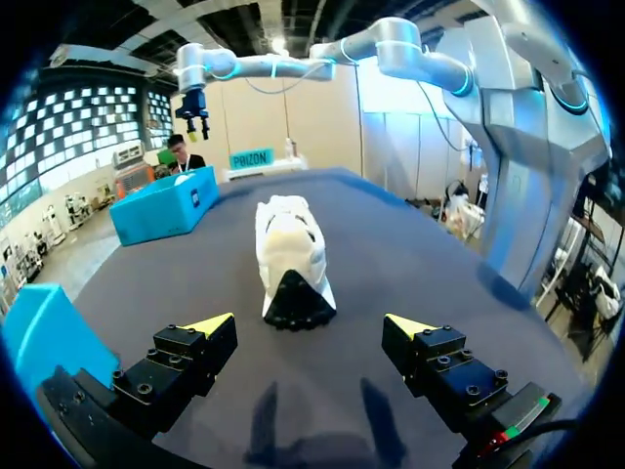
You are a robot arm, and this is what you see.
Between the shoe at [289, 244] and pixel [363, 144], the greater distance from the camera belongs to pixel [363, 144].
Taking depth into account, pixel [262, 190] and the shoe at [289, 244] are sixty-nine centimetres apart.
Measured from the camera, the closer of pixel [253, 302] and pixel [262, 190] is pixel [253, 302].
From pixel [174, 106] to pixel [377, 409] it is three hundred eighteen centimetres.
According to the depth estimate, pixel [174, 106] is one hundred eighty-six centimetres from the camera.
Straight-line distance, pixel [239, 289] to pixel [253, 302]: four centimetres.
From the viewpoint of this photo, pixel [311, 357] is twenty centimetres away.
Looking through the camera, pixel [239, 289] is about thirty centimetres away.
